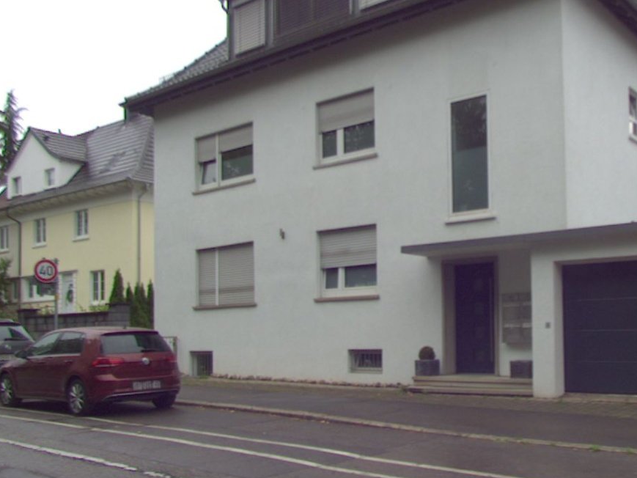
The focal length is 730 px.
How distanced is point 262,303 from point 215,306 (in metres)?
1.73

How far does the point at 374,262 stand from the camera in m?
15.8

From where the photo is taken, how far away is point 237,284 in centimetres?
1886

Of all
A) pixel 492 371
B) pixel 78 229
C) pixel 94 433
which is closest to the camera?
pixel 94 433

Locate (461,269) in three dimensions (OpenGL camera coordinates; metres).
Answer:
(2.87, -0.59, -14.38)

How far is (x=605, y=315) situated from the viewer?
1145cm

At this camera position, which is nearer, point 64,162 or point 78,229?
point 78,229

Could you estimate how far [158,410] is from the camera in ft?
43.2

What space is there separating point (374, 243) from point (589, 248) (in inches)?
212

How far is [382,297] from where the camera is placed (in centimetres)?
1539

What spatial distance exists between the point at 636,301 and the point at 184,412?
25.5ft

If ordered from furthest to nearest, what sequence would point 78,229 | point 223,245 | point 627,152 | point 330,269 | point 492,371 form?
point 78,229, point 223,245, point 330,269, point 627,152, point 492,371

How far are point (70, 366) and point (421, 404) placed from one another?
5901 millimetres

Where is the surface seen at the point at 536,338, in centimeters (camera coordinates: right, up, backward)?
(369, -162, -1193)

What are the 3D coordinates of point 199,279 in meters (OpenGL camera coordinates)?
(-3.11, -1.09, -20.03)

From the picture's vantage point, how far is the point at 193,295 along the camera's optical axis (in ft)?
65.5

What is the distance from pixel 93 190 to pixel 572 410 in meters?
27.4

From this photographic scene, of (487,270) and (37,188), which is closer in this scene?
(487,270)

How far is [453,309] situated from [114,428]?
6744 millimetres

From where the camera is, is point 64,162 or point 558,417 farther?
point 64,162

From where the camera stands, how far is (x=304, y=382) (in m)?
16.6

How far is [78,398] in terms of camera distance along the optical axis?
12.5m

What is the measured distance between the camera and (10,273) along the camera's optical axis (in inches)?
1560
